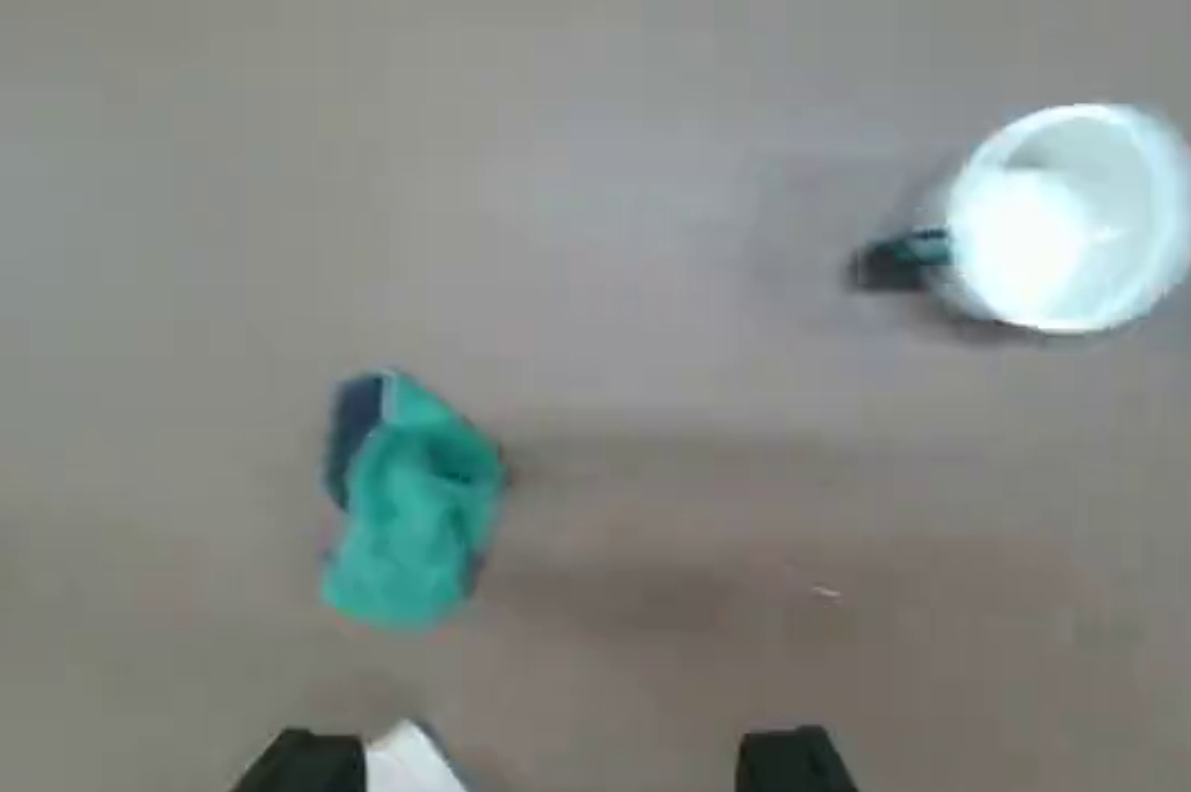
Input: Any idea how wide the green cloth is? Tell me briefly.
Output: To grasp the green cloth, the gripper must open about 82 mm.
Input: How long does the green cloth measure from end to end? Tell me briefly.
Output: The object referred to as the green cloth is roughly 125 mm long.
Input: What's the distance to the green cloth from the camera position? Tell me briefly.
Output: The z-distance from the camera to the green cloth is 459 mm.
